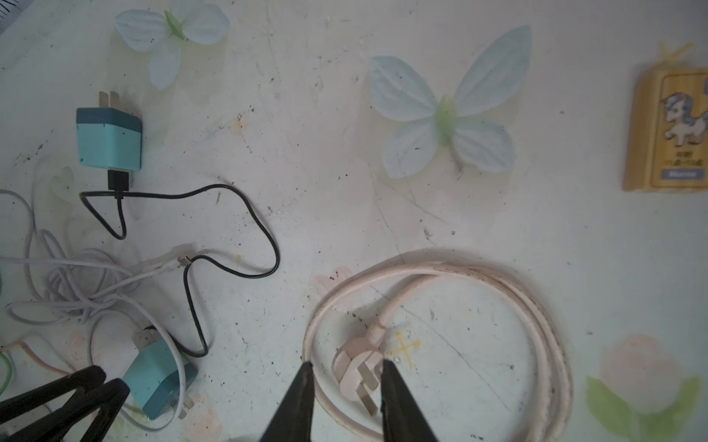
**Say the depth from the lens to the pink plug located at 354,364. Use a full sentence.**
In this image, the depth of the pink plug located at 354,364 is roughly 16.2 cm.

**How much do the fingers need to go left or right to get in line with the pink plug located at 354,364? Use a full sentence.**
I need to move sideways to line up with the pink plug located at 354,364, and the move is 0.6 cm right.

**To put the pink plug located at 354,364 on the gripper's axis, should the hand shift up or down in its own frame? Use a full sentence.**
For pointing at the pink plug located at 354,364, the required vertical shift in the gripper's own frame is down.

